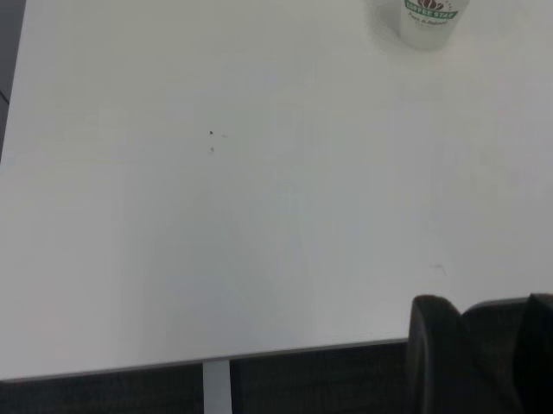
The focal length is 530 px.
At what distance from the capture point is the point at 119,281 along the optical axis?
0.51 meters

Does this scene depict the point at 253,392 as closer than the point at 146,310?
No

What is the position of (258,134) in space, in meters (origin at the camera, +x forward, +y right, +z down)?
(0.573, -0.026, -0.086)

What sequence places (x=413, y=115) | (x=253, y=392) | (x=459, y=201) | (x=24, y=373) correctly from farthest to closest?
(x=253, y=392) > (x=413, y=115) > (x=459, y=201) > (x=24, y=373)

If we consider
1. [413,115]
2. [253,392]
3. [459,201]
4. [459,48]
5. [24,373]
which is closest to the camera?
[24,373]

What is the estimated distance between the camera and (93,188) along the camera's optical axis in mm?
548

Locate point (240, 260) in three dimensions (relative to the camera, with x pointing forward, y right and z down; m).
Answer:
(0.512, -0.041, 0.045)

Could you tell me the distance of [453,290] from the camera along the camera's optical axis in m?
0.50

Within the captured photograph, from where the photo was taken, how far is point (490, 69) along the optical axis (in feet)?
1.99

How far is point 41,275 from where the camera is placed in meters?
0.51

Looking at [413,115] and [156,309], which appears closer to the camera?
[156,309]

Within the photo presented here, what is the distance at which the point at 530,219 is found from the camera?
1.727 feet

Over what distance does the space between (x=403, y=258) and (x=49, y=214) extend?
353mm

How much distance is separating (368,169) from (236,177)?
0.454 ft

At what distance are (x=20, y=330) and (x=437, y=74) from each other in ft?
1.66

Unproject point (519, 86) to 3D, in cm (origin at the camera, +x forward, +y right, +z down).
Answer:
(59.5, 26.4, -14.2)

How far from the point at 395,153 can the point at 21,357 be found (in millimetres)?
410

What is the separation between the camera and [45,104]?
59.3 cm

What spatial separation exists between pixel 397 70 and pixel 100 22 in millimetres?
357

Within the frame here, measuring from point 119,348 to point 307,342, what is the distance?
168 millimetres

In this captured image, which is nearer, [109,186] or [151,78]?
[109,186]

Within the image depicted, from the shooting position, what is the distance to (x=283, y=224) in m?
0.53

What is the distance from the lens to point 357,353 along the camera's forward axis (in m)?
1.33
